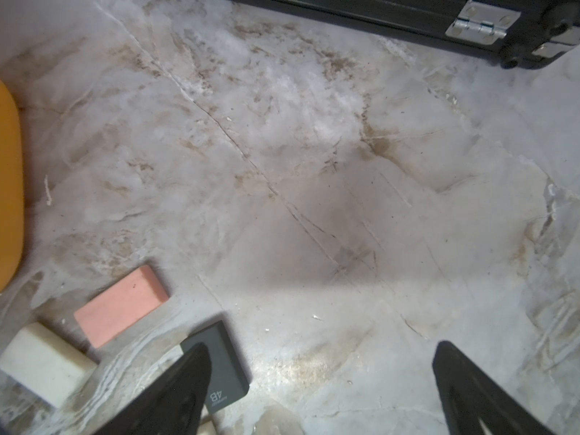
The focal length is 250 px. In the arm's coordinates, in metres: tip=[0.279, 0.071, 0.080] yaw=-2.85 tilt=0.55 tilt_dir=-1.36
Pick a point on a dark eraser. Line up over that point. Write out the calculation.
Dark eraser: pixel (228, 387)
Spot straight below the gripper: (319, 306)
Offset right in the picture ~ -0.055 m
Offset up in the picture ~ -0.041 m
Picture right, in the arm's axes = (cos(yaw), sin(yaw)) = (cos(-2.85), sin(-2.85)) = (-0.958, -0.287)
Picture up, in the arm's axes = (-sin(yaw), cos(yaw)) = (0.287, -0.958)
Move = offset right * picture right + offset up * picture up = -0.055 * (-0.958, -0.287) + (-0.041) * (0.287, -0.958) = (0.041, 0.055) m
Goal = tip + move = (0.279, 0.071) + (0.041, 0.055) = (0.320, 0.126) m
Length of the move = sqrt(0.041**2 + 0.055**2) = 0.069 m
Lined up to begin with (within 0.02 m)? 0.069 >= 0.02, so no
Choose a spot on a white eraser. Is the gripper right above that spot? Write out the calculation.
White eraser: pixel (40, 360)
Spot straight below the gripper: (319, 306)
Offset right in the picture ~ -0.162 m
Offset up in the picture ~ -0.024 m
Picture right, in the arm's axes = (cos(yaw), sin(yaw)) = (cos(-2.85), sin(-2.85)) = (-0.958, -0.287)
Picture up, in the arm's axes = (-sin(yaw), cos(yaw)) = (0.287, -0.958)
Move = offset right * picture right + offset up * picture up = -0.162 * (-0.958, -0.287) + (-0.024) * (0.287, -0.958) = (0.148, 0.069) m
Goal = tip + move = (0.279, 0.071) + (0.148, 0.069) = (0.427, 0.140) m
Length of the move = sqrt(0.148**2 + 0.069**2) = 0.163 m
Lined up (within 0.02 m)? 0.163 >= 0.02, so no
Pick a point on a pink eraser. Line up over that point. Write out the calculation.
Pink eraser: pixel (136, 295)
Spot straight below the gripper: (319, 306)
Offset right in the picture ~ -0.111 m
Offset up in the picture ~ 0.010 m
Picture right, in the arm's axes = (cos(yaw), sin(yaw)) = (cos(-2.85), sin(-2.85)) = (-0.958, -0.287)
Picture up, in the arm's axes = (-sin(yaw), cos(yaw)) = (0.287, -0.958)
Move = offset right * picture right + offset up * picture up = -0.111 * (-0.958, -0.287) + 0.010 * (0.287, -0.958) = (0.109, 0.022) m
Goal = tip + move = (0.279, 0.071) + (0.109, 0.022) = (0.388, 0.093) m
Length of the move = sqrt(0.109**2 + 0.022**2) = 0.111 m
Lined up to begin with (within 0.02 m)? 0.111 >= 0.02, so no
